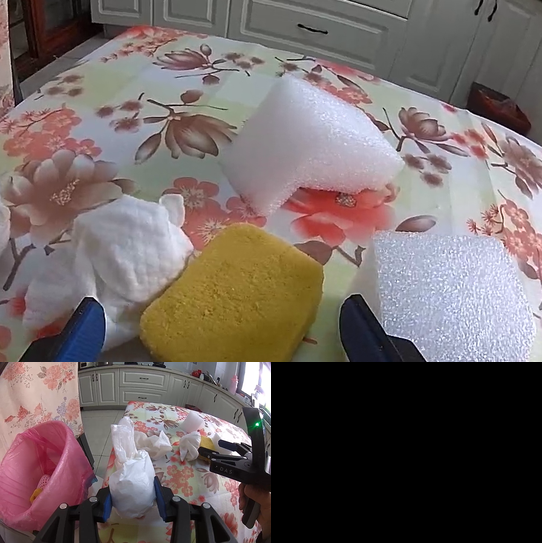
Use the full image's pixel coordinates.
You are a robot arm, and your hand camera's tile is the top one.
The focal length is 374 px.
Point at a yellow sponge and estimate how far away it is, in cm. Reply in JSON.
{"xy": [238, 305], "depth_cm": 13.0}
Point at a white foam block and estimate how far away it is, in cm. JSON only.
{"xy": [456, 299], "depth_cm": 10.8}
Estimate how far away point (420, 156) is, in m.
0.250
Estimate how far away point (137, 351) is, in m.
0.144
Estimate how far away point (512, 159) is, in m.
0.267
